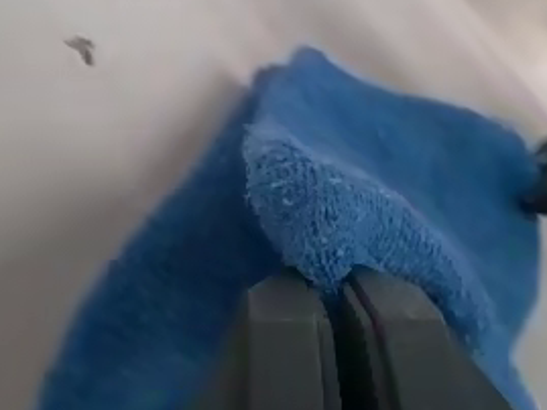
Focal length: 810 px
How far off is the sock at [391, 206] from whoever took this picture in cm?
11 centimeters
Pixel [442, 110] is how far from the sock at [391, 206] in cm?
13 centimeters
Need depth of pixel [328, 171] from the camera. Answer in cm.
11 centimeters
Along the viewing direction, how far away is pixel [442, 110] in cm?
24 centimeters
Which would the camera see as farther away: pixel [527, 17] or pixel [285, 53]?
pixel [527, 17]
